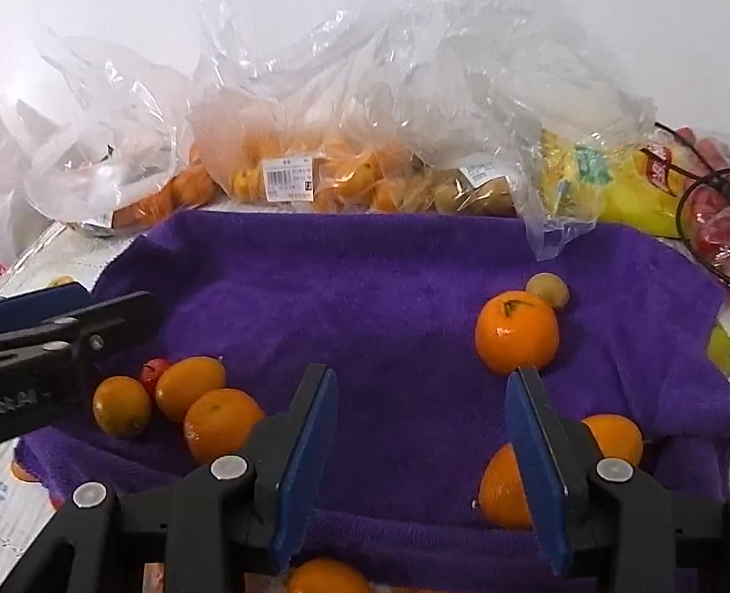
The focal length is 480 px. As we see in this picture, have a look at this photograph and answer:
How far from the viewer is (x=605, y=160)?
0.31 m

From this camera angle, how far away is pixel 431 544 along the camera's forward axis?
0.15 m

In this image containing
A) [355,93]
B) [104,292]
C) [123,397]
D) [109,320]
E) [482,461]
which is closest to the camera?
[109,320]

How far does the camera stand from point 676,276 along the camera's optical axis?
9.54 inches

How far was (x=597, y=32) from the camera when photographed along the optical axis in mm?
335

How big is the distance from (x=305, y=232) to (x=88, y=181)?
19.3 centimetres

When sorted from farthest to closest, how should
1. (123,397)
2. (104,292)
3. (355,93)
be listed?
1. (355,93)
2. (104,292)
3. (123,397)

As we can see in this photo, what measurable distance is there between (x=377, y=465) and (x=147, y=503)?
0.15 m

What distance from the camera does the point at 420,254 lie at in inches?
12.30

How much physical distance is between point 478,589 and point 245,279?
0.822 ft

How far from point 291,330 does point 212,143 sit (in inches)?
6.17

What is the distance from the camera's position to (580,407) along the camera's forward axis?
8.54 inches

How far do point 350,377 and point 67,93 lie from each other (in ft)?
1.86

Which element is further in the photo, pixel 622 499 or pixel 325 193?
pixel 325 193

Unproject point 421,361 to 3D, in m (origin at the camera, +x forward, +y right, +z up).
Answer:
(0.258, 0.030, -0.035)

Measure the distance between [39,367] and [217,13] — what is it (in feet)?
0.61

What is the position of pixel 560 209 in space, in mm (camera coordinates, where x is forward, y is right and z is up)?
(291, 127, 56)

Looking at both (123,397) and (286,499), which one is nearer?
(286,499)

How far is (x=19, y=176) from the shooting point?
481mm

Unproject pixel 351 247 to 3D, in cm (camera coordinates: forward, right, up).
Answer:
(32.4, -0.9, 3.3)

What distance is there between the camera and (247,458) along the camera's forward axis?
0.08m

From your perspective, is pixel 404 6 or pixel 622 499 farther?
pixel 404 6

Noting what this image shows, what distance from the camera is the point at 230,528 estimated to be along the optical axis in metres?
0.07
